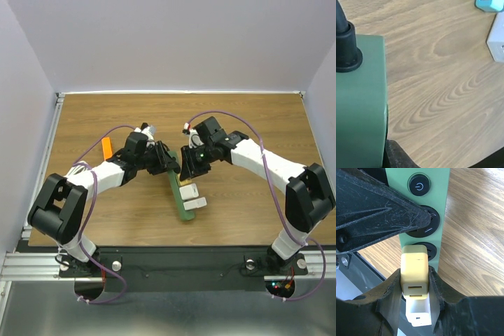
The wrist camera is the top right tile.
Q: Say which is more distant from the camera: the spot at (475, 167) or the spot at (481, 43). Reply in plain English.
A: The spot at (481, 43), I'd say.
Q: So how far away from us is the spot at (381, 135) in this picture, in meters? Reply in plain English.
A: I'd estimate 0.098 m.
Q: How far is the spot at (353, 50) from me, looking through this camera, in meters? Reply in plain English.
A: I'd say 0.095 m.
